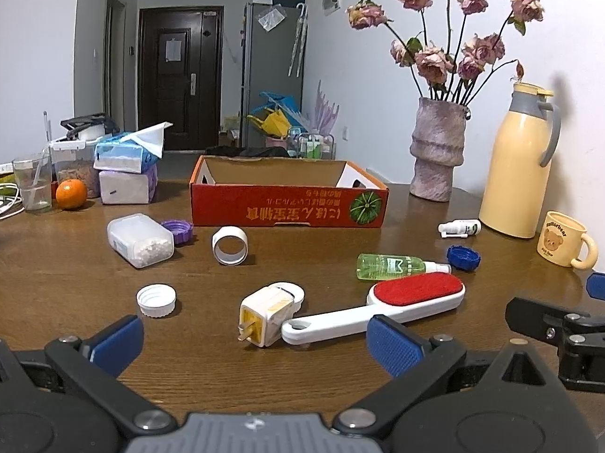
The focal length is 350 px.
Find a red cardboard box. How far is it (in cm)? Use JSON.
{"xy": [246, 192], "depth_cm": 53.5}
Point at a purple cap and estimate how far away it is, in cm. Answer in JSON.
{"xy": [181, 228], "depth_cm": 51.4}
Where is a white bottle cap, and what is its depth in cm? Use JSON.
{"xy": [431, 266], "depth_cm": 40.6}
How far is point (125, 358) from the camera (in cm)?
12.0
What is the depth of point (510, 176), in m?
0.552
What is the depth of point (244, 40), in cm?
290.1
